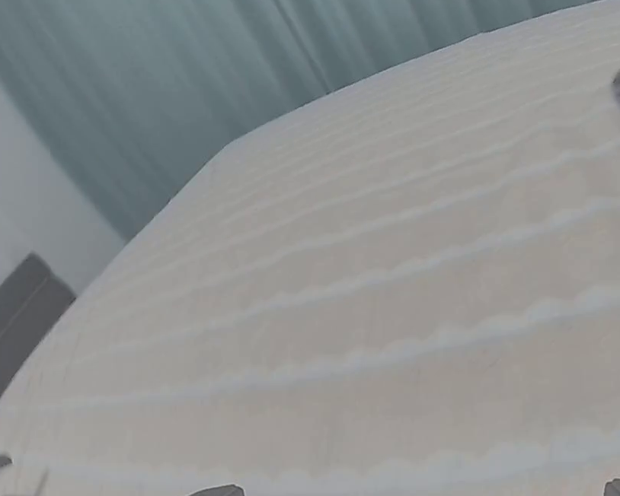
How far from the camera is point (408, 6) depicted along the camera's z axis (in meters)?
1.21

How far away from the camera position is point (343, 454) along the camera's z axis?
0.18 meters

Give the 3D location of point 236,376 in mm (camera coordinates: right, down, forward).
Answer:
(-56, 93, 286)

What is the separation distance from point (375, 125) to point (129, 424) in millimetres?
523

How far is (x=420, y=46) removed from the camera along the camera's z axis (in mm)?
1276

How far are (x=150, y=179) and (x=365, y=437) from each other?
2.13 m

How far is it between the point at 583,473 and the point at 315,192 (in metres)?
0.43

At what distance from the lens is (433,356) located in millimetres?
198

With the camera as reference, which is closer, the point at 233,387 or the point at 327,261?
the point at 233,387

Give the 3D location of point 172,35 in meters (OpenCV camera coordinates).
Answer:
(-0.584, -0.853, 1.539)

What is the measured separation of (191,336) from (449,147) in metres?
0.33

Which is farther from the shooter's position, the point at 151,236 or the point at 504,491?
the point at 151,236

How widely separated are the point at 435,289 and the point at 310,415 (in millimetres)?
109

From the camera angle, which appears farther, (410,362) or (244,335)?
(244,335)

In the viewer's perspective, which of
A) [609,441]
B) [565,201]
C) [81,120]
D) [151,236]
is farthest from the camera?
[81,120]

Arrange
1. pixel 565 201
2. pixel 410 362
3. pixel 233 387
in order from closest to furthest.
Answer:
pixel 410 362 → pixel 565 201 → pixel 233 387

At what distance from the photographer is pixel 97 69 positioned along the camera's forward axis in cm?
175.1

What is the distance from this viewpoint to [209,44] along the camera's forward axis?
4.979ft

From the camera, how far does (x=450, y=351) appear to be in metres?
0.19

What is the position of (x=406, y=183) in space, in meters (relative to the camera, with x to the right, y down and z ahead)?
(0.093, -0.065, 0.383)

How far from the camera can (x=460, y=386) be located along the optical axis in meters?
0.17

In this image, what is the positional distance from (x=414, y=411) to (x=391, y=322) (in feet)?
0.23

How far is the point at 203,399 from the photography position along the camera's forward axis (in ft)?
0.94
